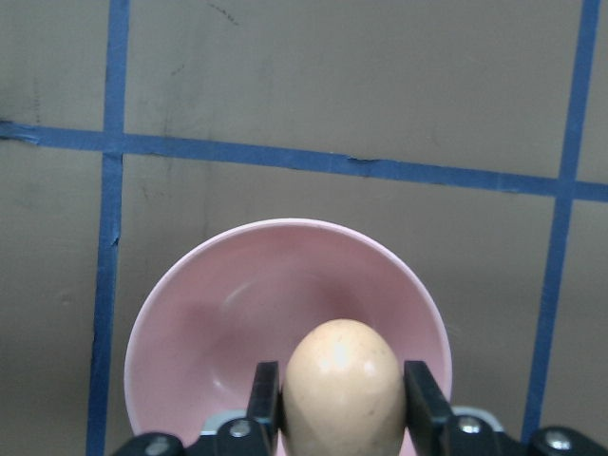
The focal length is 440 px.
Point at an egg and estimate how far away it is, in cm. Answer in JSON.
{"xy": [343, 394], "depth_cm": 13.2}
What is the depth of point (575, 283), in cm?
24.0
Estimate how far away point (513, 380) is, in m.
0.242
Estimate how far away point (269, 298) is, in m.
0.224
